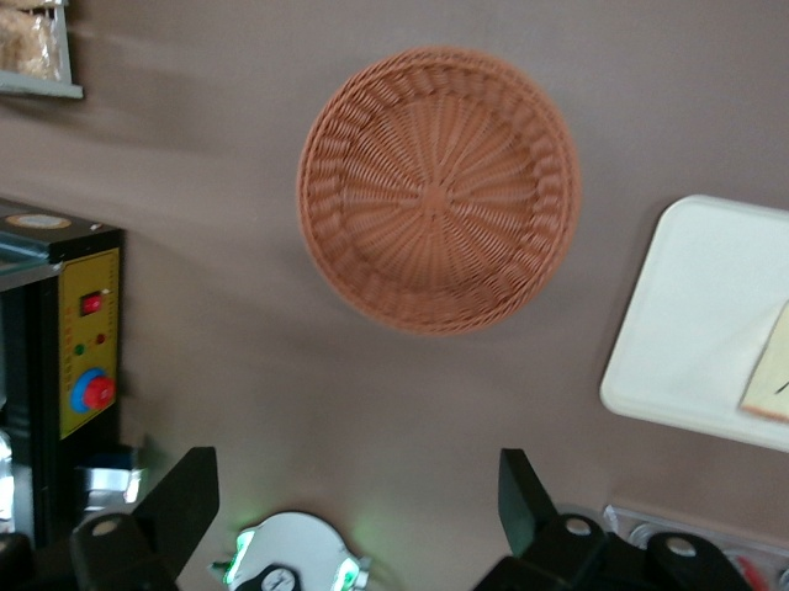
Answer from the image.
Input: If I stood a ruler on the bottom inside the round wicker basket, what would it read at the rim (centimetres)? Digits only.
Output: 4.8
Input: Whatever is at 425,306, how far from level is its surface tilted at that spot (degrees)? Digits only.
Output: 50
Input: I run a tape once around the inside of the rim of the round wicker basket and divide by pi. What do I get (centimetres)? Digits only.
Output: 27.6
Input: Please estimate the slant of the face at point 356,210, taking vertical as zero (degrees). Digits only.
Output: 88
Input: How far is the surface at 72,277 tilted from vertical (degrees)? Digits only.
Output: 1
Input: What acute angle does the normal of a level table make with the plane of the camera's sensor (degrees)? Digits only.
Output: 72
